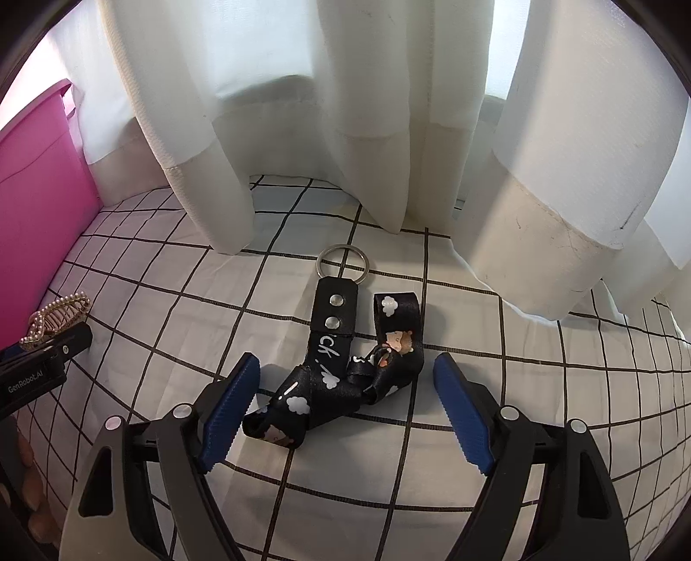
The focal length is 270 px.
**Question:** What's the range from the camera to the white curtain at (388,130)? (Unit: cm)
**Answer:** 10.7 centimeters

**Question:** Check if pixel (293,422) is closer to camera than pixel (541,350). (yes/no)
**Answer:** yes

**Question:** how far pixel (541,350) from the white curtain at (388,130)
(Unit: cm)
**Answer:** 15.2 centimeters

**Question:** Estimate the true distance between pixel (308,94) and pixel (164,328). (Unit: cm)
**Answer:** 17.7 centimeters

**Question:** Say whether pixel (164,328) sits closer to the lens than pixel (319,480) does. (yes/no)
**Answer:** no

